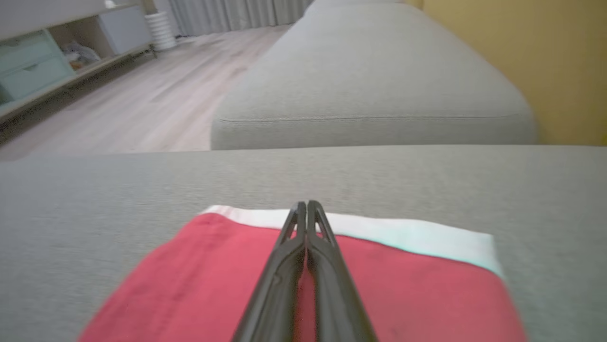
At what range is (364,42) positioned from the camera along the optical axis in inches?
21.16

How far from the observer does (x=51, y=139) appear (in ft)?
4.149

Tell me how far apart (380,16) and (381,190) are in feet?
2.788

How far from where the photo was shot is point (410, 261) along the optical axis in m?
0.118

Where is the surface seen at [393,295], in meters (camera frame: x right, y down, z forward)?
(0.041, 0.048, 0.105)

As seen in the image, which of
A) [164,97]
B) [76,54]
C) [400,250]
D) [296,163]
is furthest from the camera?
[76,54]

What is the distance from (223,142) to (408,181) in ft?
1.118

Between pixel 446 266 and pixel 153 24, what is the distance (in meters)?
3.329

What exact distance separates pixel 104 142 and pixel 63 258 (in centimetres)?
133.5

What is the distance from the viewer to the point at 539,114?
37.9cm

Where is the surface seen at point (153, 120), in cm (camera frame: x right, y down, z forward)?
(-82.0, -37.7, 125.5)

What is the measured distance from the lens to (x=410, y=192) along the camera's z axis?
17.4 cm

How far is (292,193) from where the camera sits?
18.7cm

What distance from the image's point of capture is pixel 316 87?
401 millimetres

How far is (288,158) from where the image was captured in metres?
0.231

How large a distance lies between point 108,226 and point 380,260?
0.657 feet

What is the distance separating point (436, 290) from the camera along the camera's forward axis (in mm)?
104

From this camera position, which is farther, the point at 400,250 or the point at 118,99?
the point at 118,99

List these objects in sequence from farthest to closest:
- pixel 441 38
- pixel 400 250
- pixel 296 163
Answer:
pixel 441 38 > pixel 296 163 > pixel 400 250

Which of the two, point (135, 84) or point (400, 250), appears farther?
point (135, 84)

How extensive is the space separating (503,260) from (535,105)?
434 mm

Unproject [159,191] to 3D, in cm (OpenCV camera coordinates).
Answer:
(-13.0, 0.1, 20.9)

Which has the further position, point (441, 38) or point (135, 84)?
point (135, 84)
